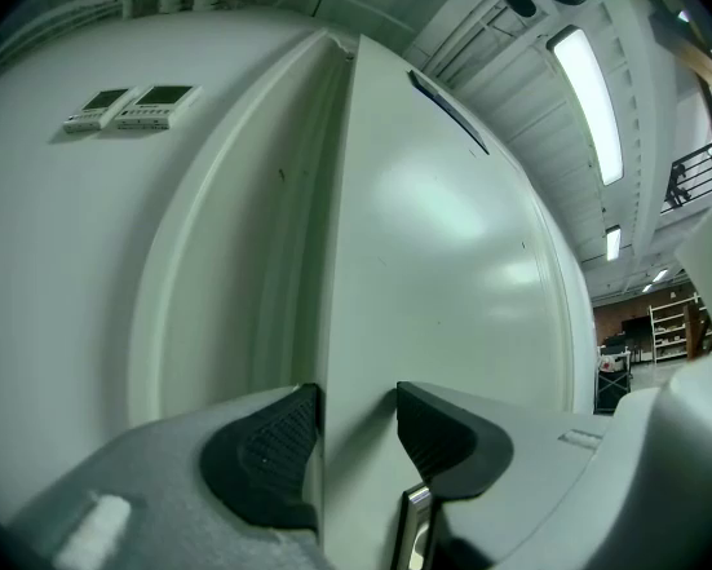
| the surface at 416,443 depth (from camera) | 7.1 centimetres |
| distance camera to the surface at 175,224 | 10.8 centimetres |
| camera-to-surface at 410,402 distance | 8.0 centimetres |
